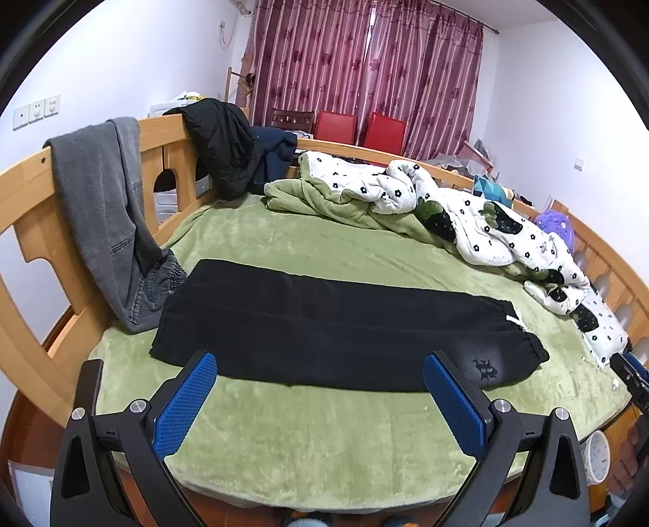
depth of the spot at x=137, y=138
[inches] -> about 14.5 in
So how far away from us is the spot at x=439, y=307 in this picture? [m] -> about 0.605 m
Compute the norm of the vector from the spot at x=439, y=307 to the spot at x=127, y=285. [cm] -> about 74.5 cm
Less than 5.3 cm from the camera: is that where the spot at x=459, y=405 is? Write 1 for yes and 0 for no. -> 0
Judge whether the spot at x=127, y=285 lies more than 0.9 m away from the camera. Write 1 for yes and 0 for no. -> 0
